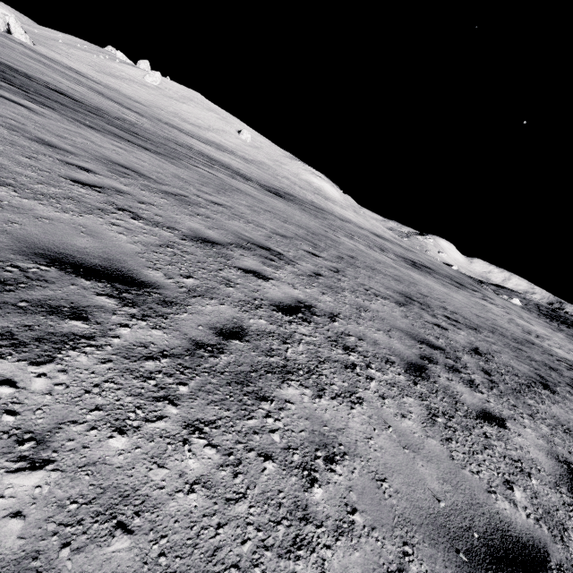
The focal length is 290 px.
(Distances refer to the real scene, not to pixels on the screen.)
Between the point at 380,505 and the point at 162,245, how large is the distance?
3.85 m

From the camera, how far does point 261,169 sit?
50.4m

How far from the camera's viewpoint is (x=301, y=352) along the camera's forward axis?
129 inches

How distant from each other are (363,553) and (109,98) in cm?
4352

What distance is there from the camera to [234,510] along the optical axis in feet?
4.95

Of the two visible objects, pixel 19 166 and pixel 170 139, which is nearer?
pixel 19 166

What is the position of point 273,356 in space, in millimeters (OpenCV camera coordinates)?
(-133, 719, 2932)

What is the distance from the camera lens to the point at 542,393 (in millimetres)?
6613

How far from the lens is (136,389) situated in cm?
188

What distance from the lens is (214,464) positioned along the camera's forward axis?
1.68m

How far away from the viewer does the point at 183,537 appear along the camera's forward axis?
1.32 meters

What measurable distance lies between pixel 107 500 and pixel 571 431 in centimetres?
735

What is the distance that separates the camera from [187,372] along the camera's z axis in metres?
2.21

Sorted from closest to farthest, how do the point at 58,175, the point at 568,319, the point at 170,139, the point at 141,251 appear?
the point at 141,251 → the point at 58,175 → the point at 170,139 → the point at 568,319

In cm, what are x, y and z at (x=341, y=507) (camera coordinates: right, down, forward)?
(35, 139, 181)

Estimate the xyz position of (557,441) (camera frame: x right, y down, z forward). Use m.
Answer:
(4.20, 2.41, 4.45)

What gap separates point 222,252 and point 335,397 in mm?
3248

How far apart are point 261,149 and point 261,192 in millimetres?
62513

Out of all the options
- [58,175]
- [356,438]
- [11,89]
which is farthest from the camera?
[11,89]

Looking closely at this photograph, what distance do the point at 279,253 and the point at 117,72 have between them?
79.8 meters

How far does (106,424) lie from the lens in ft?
5.23

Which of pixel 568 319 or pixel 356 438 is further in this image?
pixel 568 319
